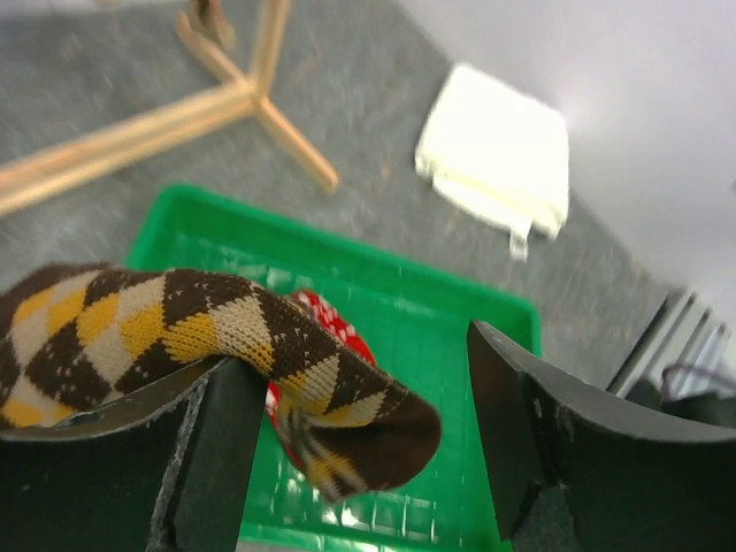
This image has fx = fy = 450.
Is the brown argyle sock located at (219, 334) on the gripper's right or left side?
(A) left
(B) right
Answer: A
